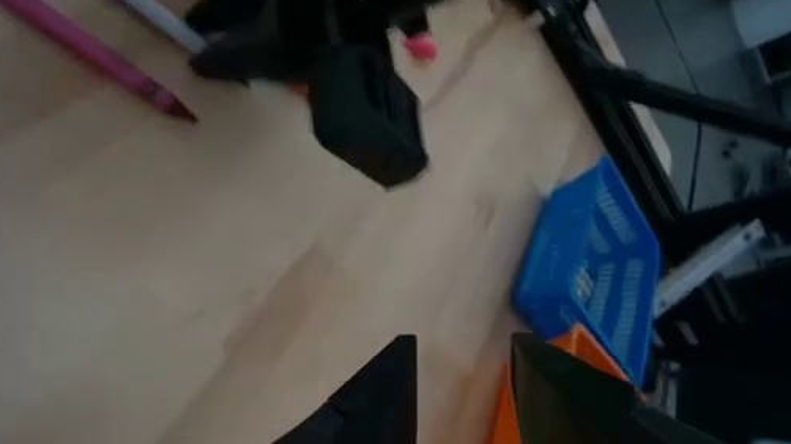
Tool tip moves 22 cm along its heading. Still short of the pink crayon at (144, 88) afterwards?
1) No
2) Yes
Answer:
1) No
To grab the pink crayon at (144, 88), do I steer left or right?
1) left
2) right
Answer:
1) left
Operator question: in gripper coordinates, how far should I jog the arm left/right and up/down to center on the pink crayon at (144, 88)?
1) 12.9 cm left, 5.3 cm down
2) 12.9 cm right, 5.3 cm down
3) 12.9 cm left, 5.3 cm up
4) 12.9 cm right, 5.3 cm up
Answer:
3) 12.9 cm left, 5.3 cm up
